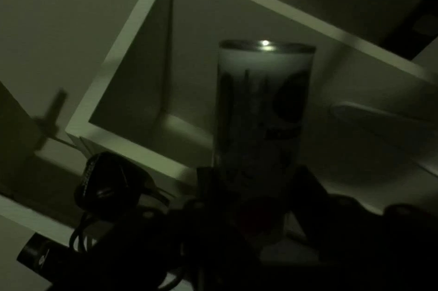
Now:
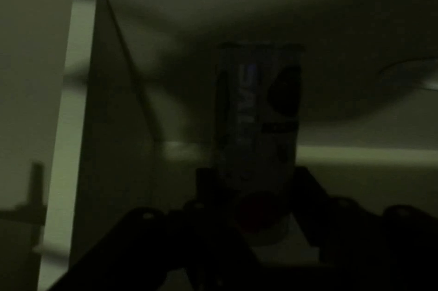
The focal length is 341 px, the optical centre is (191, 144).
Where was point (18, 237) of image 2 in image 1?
[29, 135]
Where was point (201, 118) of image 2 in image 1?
[202, 103]
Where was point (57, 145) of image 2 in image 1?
[115, 46]
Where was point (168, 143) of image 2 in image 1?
[171, 116]
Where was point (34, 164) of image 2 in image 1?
[60, 91]
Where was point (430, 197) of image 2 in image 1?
hidden
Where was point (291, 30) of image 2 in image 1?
hidden
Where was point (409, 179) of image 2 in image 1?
hidden
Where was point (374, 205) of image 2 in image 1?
hidden
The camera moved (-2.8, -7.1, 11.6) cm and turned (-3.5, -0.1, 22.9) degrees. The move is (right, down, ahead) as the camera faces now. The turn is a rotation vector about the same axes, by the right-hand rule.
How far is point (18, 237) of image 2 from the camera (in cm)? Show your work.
In image 1: (29, 135)
Lens distortion: small
With the camera's turn undone = (29, 135) rotated by (3.5, 0.1, -22.9) degrees = (35, 178)
Shift in y = 178 - 237 = -59 px
Pixels from centre = 178 - 144 = 34 px
Depth = (focal length · move down - pixels from centre · move ahead) / shift = (341 · (-7.1) - 34 · 11.6) / (-59) = (-2421.1 - 394.4) / (-59) = -2815.5 / (-59) = 47.7 cm
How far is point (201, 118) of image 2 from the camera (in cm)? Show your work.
In image 1: (202, 103)
Lens distortion: small
With the camera's turn undone = (202, 103) rotated by (3.5, 0.1, -22.9) degrees = (182, 81)
Shift in y = 81 - 118 = -37 px
Pixels from centre = 81 - 144 = -63 px
Depth = (focal length · move down - pixels from centre · move ahead) / shift = (341 · (-7.1) - (-63) · 11.6) / (-37) = (-2421.1 - (-730.8)) / (-37) = -1690.3 / (-37) = 45.7 cm
